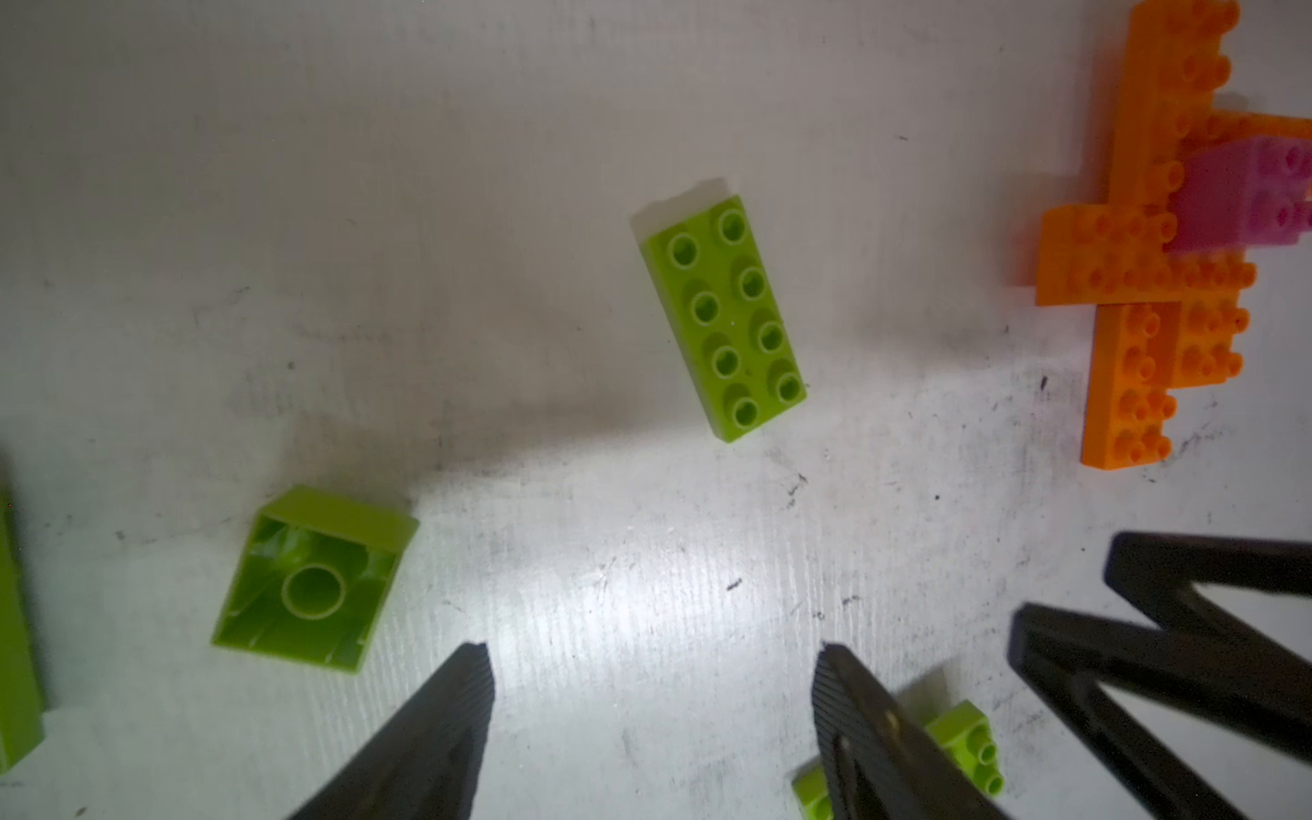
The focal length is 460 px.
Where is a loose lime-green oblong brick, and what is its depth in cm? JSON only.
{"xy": [726, 318], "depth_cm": 13.7}
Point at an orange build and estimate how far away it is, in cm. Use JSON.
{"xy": [1136, 283], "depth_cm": 16.1}
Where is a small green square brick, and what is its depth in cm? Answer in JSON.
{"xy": [315, 579], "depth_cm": 11.0}
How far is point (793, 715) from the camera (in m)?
0.176
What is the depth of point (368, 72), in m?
0.114
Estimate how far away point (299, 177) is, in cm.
11.3
